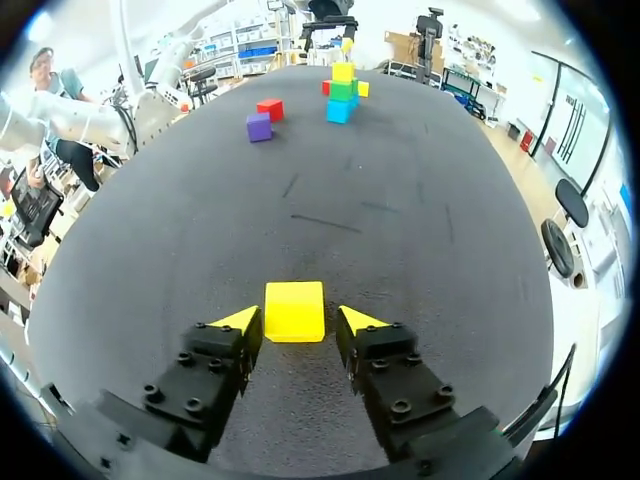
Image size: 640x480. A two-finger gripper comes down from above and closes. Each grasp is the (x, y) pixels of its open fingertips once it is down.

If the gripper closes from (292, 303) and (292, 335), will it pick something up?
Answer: No

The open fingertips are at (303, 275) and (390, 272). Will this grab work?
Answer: No

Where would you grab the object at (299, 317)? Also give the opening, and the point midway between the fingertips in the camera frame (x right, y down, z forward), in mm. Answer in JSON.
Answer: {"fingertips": [[255, 318], [338, 318]], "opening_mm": 50, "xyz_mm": [-6, 52, 119]}

